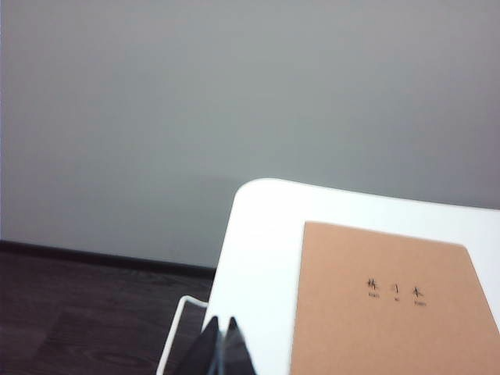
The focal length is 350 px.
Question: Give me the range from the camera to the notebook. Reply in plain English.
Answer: 13.0 inches from the camera.

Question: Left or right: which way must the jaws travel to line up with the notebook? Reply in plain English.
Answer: From what I can see, right.

